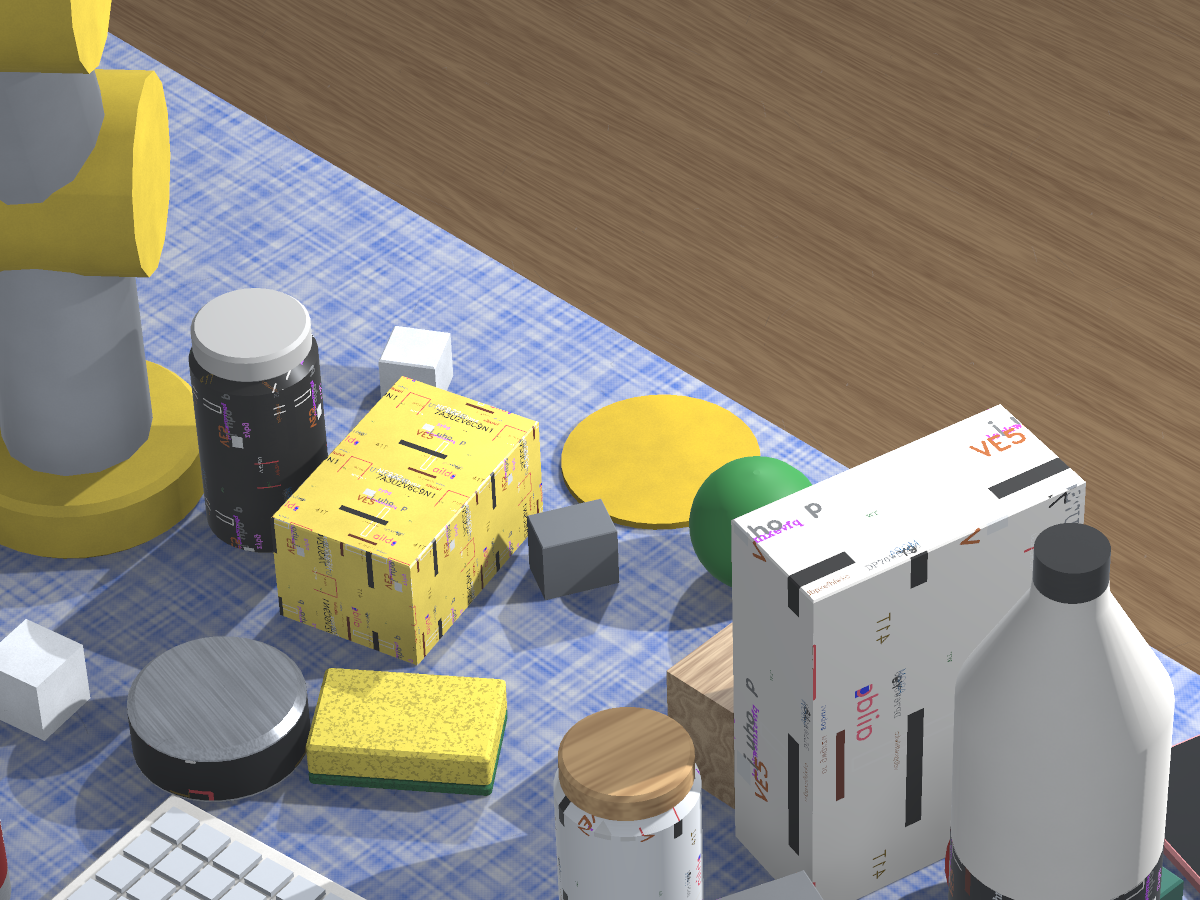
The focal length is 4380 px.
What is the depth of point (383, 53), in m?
3.618
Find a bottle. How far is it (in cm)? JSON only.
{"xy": [1061, 741], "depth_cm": 172.4}
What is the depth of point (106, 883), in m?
1.998
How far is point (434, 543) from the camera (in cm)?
209.9
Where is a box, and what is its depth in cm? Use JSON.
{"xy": [407, 519], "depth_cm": 210.9}
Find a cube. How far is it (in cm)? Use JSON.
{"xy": [416, 358], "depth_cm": 225.7}
